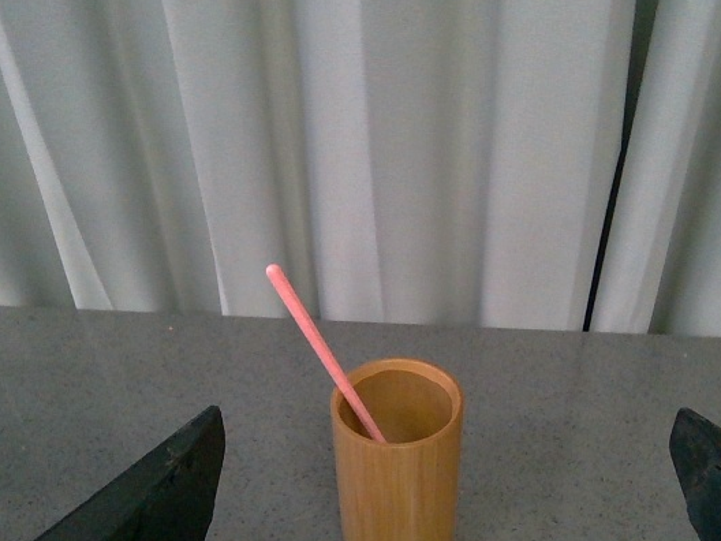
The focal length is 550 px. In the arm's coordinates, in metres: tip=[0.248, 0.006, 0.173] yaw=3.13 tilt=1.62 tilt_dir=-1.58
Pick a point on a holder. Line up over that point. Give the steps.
Holder: pixel (399, 470)
Spot straight below the gripper: below the image
Error right in the image ≈ -0.009 m
Error up in the image ≈ 0.147 m
Image right, in the arm's axes = (cos(yaw), sin(yaw)) = (cos(3.13), sin(3.13)) = (-1.000, 0.012)
Image up, in the arm's axes = (-sin(yaw), cos(yaw)) = (-0.012, -1.000)
Move = error right · image right + error up · image up = -0.009 · (-1.000, 0.012) + 0.147 · (-0.012, -1.000) = (0.007, -0.147) m
New position = tip + move = (0.248, 0.006) + (0.007, -0.147) = (0.255, -0.141) m
Distance to move = √(0.007² + (-0.147)²) = 0.147 m
Already lined up (within 0.02 m)? 0.147 ≥ 0.02, so no
